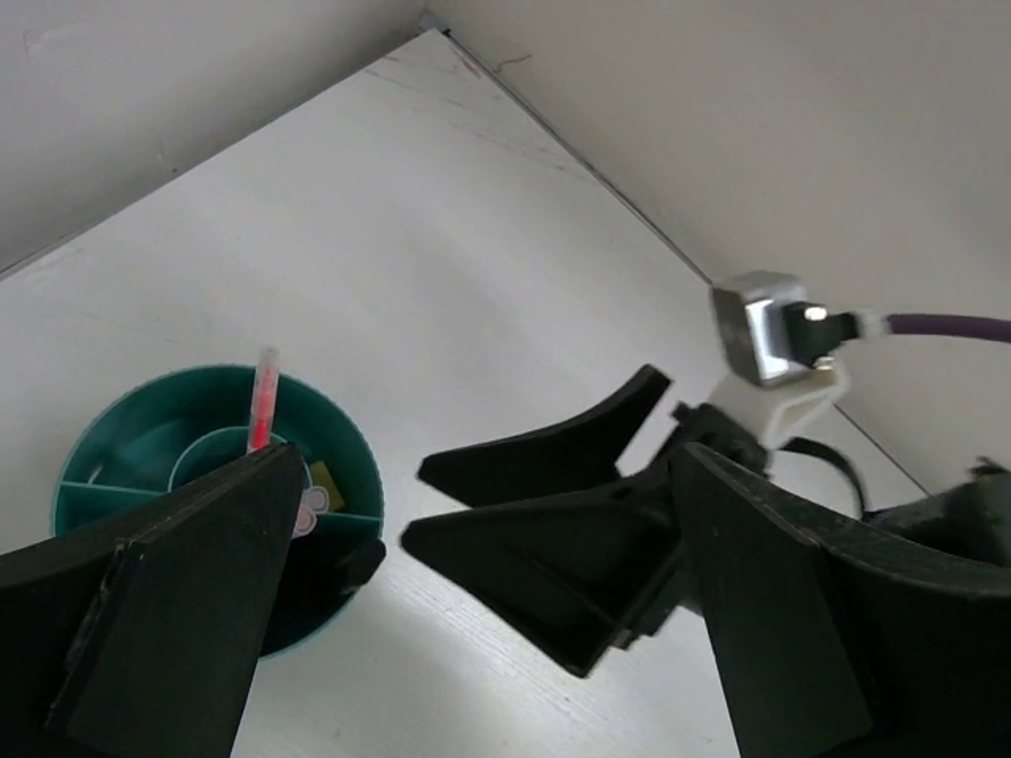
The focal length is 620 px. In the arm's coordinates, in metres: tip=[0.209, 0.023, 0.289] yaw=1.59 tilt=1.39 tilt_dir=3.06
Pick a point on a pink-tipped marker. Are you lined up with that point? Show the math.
Pink-tipped marker: pixel (264, 382)
Going straight down, the gripper lands at: (313, 583)
Error right in the image ≈ -0.045 m
Error up in the image ≈ 0.072 m
Image right, in the arm's axes = (cos(yaw), sin(yaw)) = (cos(1.59), sin(1.59)) = (-0.019, 1.000)
Image up, in the arm's axes = (-sin(yaw), cos(yaw)) = (-1.000, -0.019)
Move = error right × image right + error up × image up = -0.045 × (-0.019, 1.000) + 0.072 × (-1.000, -0.019) = (-0.071, -0.046) m
New position = tip + move = (0.209, 0.023) + (-0.071, -0.046) = (0.138, -0.023) m
Length of the move = √((-0.071)² + (-0.046)²) = 0.085 m
Lined up (within 0.02 m)? 0.085 ≥ 0.02, so no
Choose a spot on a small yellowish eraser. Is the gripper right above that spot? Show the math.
Small yellowish eraser: pixel (321, 474)
Going straight down, the gripper lands at: (313, 583)
Error right in the image ≈ 0.004 m
Error up in the image ≈ 0.072 m
Image right, in the arm's axes = (cos(yaw), sin(yaw)) = (cos(1.59), sin(1.59)) = (-0.019, 1.000)
Image up, in the arm's axes = (-sin(yaw), cos(yaw)) = (-1.000, -0.019)
Move = error right × image right + error up × image up = 0.004 × (-0.019, 1.000) + 0.072 × (-1.000, -0.019) = (-0.072, 0.003) m
New position = tip + move = (0.209, 0.023) + (-0.072, 0.003) = (0.137, 0.026) m
Length of the move = √((-0.072)² + 0.003²) = 0.072 m
Lined up (within 0.02 m)? 0.072 ≥ 0.02, so no
